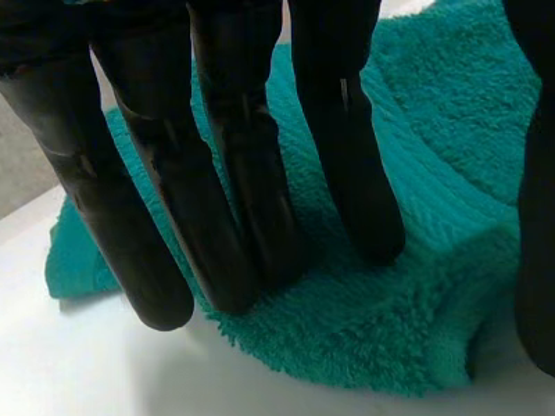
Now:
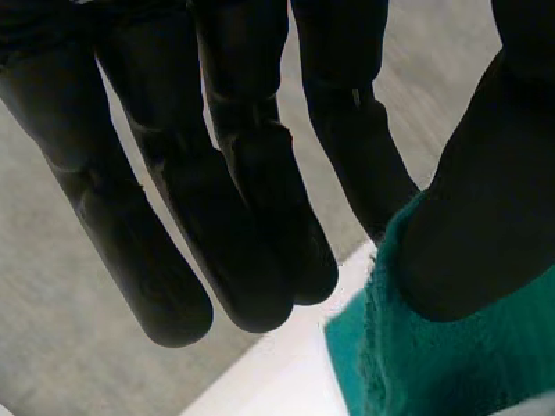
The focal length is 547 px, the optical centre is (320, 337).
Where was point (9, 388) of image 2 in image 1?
out of view
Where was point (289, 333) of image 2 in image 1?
hidden
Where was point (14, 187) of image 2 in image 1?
out of view
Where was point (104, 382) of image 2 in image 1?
out of view
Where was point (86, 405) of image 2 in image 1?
out of view
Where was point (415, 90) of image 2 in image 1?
out of view
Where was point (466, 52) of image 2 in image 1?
out of view
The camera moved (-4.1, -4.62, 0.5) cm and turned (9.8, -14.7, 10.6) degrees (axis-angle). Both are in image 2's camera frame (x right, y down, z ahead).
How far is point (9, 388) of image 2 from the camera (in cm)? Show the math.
In image 1: out of view, so can't triangulate
Depth ≈ 60.8 cm
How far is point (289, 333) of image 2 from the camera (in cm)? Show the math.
In image 1: hidden, so can't triangulate
Depth ≈ 57.4 cm
